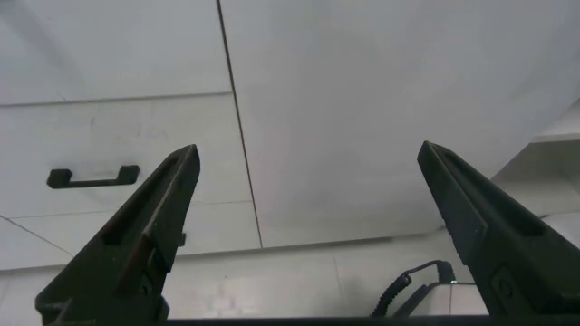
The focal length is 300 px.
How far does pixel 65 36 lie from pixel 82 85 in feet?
0.16

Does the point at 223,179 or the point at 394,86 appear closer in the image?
the point at 394,86

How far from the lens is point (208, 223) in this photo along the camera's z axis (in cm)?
52.4

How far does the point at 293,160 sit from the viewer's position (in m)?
0.39

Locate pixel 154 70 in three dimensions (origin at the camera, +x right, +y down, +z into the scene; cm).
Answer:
(-11.9, -8.6, 26.0)

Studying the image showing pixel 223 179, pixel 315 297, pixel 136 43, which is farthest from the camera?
pixel 315 297

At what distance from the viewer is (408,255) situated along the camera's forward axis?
75.5 cm

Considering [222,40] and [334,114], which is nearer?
[222,40]

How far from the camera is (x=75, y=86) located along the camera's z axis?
0.27m

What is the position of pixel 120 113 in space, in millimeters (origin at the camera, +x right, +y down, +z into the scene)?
(-172, -55, 298)

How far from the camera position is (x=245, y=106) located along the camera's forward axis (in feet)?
1.00

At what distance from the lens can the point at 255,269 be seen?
725 mm

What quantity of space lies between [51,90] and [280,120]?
0.22 m

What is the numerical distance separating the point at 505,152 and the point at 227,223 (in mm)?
453

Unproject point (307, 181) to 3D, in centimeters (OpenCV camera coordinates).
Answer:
(2.6, 2.1, 44.1)

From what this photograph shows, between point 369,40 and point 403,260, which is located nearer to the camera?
point 369,40

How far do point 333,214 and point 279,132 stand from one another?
0.836 feet

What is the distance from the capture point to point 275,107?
311mm

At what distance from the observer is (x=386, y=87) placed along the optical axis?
11.96 inches

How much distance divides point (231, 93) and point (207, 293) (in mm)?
561

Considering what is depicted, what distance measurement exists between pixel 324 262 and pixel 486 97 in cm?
53.4

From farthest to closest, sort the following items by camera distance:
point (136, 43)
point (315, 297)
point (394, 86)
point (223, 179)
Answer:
point (315, 297)
point (223, 179)
point (394, 86)
point (136, 43)

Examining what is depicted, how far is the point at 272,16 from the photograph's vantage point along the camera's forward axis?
23.1cm
